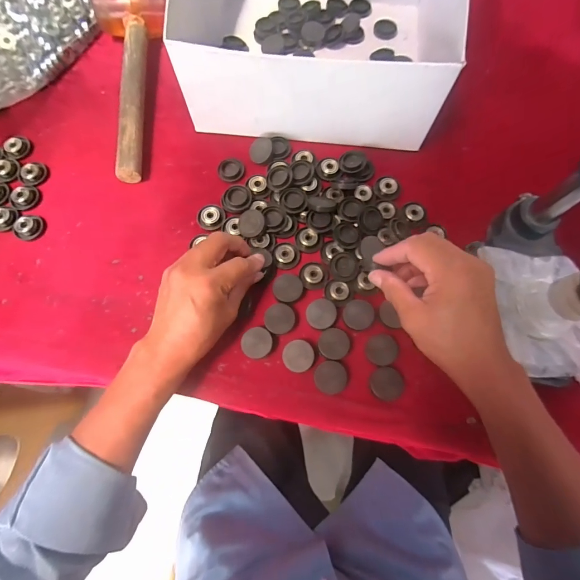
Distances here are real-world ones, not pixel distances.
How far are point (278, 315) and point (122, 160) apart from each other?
0.265 meters

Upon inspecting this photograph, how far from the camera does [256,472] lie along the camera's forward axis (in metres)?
0.468

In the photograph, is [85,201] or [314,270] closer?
[314,270]

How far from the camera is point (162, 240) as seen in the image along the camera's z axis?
15.80 inches

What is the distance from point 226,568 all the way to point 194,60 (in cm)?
56.8

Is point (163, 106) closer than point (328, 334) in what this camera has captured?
No

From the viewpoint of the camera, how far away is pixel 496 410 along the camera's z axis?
24.9 centimetres

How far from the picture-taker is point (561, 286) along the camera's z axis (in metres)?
0.280

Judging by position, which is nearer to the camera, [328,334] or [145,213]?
[328,334]

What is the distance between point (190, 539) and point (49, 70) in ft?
2.168

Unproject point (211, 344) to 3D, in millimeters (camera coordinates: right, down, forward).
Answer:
(-74, 52, 312)

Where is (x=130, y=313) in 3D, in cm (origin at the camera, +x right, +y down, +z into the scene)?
(-17.8, 2.6, 37.2)

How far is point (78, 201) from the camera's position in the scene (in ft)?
1.368

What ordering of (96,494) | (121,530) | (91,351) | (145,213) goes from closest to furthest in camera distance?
1. (96,494)
2. (121,530)
3. (91,351)
4. (145,213)

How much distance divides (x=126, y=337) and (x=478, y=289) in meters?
0.342

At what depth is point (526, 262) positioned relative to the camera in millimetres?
351

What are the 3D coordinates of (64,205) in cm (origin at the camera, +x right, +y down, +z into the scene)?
(-28.1, -10.5, 41.4)

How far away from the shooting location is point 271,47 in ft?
1.539

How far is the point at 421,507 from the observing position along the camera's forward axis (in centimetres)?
43.9

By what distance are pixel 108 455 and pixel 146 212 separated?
0.272 m

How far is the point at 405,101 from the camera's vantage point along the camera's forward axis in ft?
1.186

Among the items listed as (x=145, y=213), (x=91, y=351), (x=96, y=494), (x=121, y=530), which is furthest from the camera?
(x=145, y=213)

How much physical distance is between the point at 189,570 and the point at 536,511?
43.0 cm
